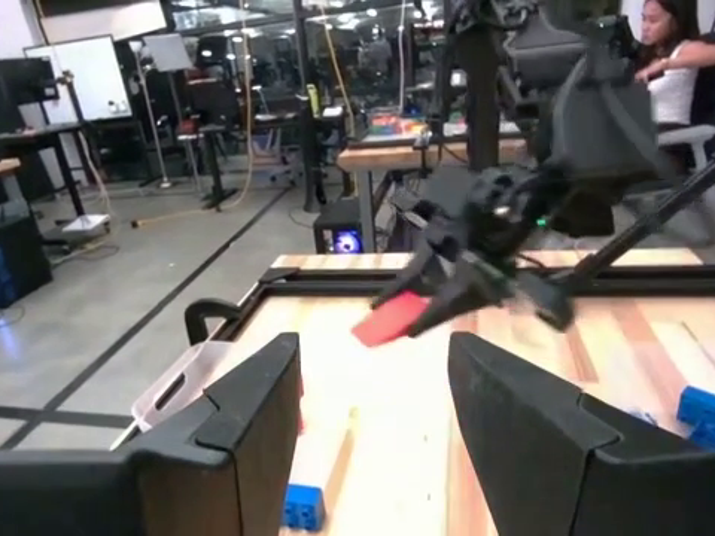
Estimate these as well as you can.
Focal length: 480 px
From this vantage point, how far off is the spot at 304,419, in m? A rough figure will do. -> It's roughly 0.55 meters from the lens.
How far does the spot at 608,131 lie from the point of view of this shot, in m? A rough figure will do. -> It's roughly 0.31 meters from the lens.
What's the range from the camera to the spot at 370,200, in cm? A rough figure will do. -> It's about 224 centimeters away.
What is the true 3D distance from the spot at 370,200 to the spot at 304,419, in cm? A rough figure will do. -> Estimated: 176 centimeters.
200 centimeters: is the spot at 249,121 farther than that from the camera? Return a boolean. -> true
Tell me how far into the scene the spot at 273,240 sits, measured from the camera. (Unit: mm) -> I'd say 3836 millimeters.
